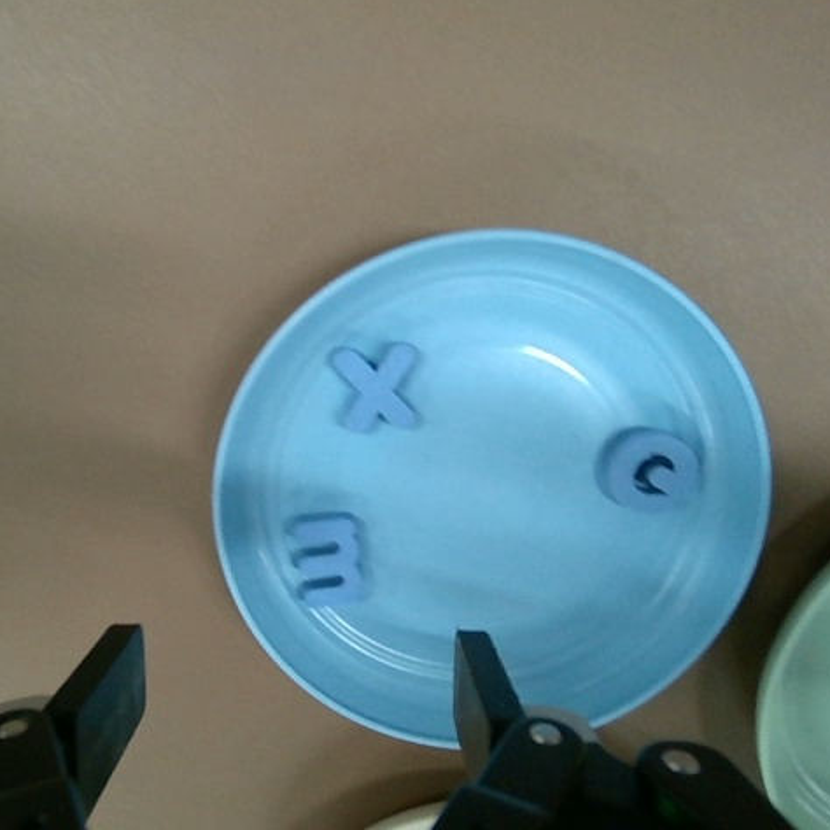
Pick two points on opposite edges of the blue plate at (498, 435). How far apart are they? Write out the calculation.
True size: about 19.4 cm
Opposite edges: (216, 523), (767, 444)
Apparent size = sqrt((767 - 216)^2 + (523 - 444)^2) = 557 px
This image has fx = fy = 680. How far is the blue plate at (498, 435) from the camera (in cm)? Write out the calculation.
Distance = focal length * true size / apparent size = 680 * 19.4 / 557 = 23.7 cm
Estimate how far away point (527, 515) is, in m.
0.265
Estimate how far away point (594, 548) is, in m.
0.266
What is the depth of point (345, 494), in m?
0.265
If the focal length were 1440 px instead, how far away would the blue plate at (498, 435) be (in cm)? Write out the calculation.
Distance = focal length * true size / apparent size = 1440 * 19.4 / 557 = 50.2 cm
